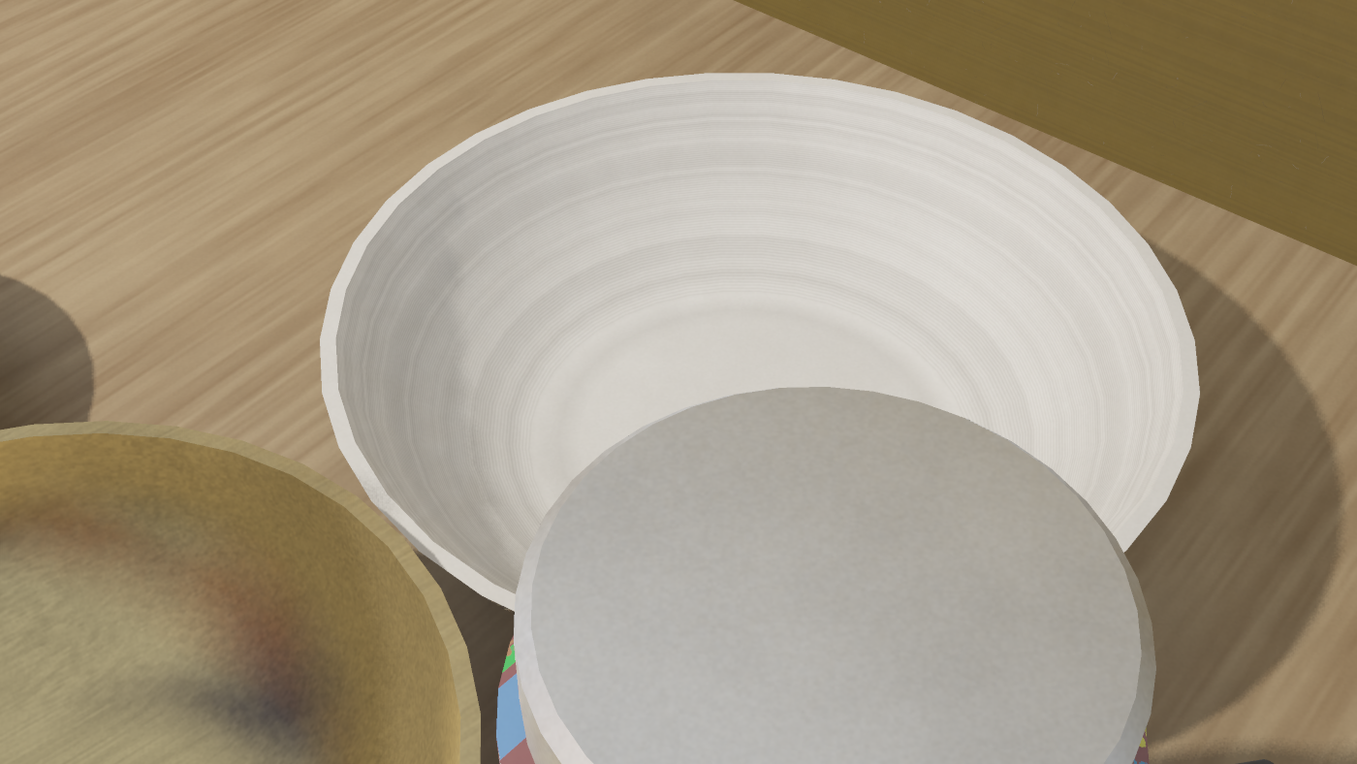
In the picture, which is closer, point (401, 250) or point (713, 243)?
point (401, 250)

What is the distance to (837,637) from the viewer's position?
174mm

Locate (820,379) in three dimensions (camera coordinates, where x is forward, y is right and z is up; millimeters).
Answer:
(350, 31, 1)

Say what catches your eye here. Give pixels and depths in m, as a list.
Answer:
- bowl (738, 285): 0.370 m

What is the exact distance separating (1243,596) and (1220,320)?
82mm

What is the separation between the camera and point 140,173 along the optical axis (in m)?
0.41

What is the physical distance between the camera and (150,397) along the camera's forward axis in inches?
13.74

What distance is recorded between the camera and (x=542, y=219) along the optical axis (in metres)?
0.36

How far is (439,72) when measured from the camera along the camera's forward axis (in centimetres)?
44.1

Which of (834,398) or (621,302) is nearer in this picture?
(834,398)

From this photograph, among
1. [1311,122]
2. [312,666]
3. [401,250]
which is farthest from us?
[1311,122]

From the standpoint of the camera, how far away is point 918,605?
17.7 centimetres

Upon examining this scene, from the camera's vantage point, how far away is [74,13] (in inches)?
18.11

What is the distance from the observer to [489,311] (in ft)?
1.14

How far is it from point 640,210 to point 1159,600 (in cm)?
14.4

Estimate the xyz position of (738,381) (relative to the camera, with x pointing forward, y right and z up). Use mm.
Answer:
(349, 13, 0)

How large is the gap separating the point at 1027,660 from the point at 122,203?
295 mm

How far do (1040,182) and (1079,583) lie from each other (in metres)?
0.19
